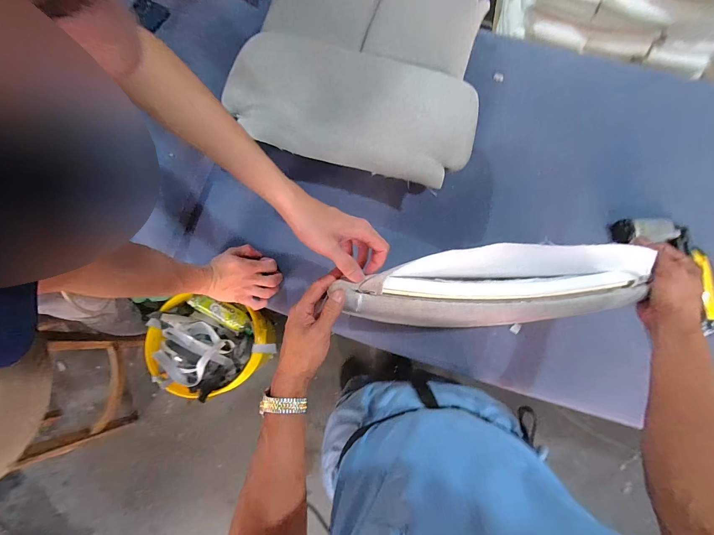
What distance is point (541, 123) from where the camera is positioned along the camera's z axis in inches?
26.63

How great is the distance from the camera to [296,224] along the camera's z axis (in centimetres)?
37.1

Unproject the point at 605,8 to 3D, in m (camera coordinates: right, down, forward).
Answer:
(0.817, -0.852, 1.059)

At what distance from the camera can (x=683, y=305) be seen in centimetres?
38.5

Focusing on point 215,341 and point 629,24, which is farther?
point 629,24

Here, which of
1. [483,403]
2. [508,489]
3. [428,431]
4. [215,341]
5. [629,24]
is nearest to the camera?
[508,489]

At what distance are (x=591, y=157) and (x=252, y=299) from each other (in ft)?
2.344

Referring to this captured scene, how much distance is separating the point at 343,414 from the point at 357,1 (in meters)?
0.813

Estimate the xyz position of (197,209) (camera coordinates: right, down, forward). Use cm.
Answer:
(-31.7, -11.5, 64.1)

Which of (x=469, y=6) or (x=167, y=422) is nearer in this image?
(x=469, y=6)

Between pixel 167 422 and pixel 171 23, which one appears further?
pixel 167 422

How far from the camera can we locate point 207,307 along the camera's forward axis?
0.950 metres

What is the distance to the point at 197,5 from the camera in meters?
0.702

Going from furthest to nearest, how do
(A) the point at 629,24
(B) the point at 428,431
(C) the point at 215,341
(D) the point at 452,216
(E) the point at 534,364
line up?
(A) the point at 629,24 > (C) the point at 215,341 > (D) the point at 452,216 > (E) the point at 534,364 > (B) the point at 428,431

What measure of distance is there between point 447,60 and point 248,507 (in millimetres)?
826

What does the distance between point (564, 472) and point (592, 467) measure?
9.2cm

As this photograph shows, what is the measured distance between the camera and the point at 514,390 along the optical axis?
59.0 centimetres

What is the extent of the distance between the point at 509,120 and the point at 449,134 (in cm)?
24.5

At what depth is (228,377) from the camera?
0.963m

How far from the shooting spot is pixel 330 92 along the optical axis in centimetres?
56.0

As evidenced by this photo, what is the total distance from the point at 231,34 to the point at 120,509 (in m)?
1.595

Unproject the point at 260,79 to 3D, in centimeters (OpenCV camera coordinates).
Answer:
(-16.6, -32.2, 55.1)

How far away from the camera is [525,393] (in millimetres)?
586
